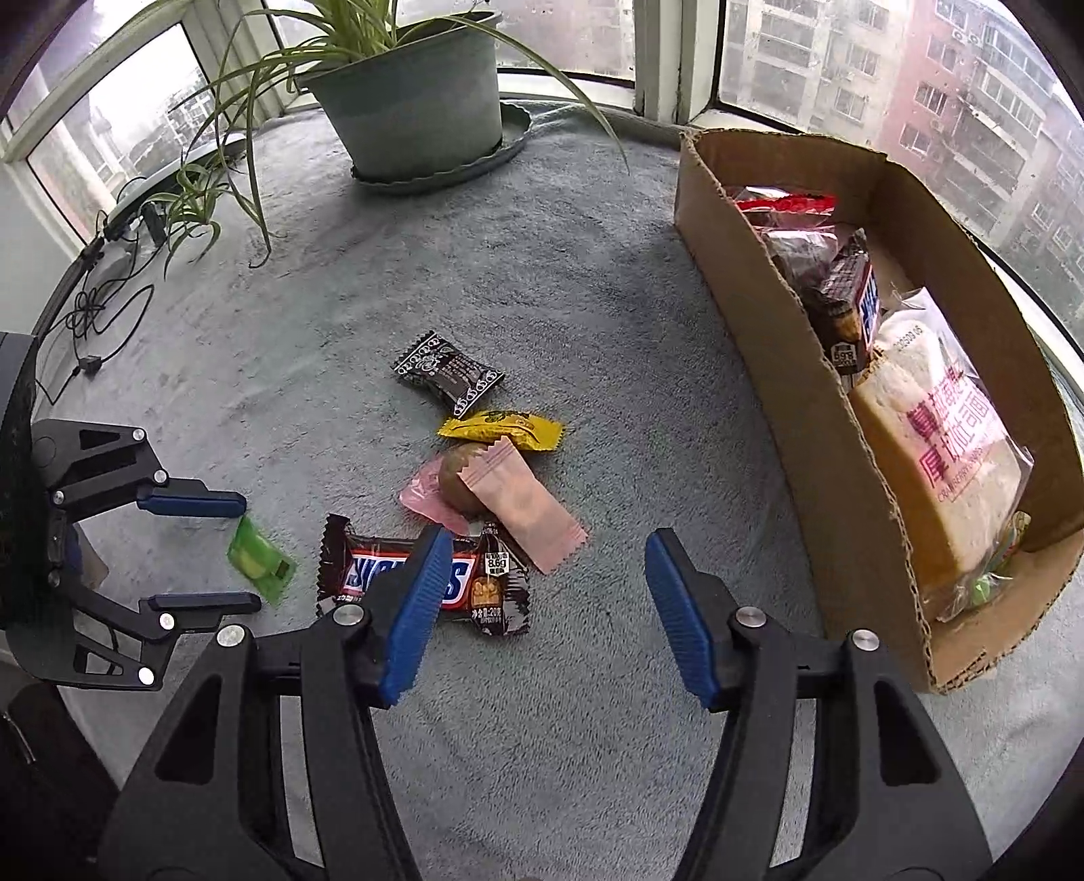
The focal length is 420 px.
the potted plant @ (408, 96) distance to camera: 186 millimeters
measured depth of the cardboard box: 100 millimeters
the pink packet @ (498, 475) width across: 20 millimeters
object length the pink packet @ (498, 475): 49 millimeters
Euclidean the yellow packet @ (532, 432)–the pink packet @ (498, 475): 21 millimeters
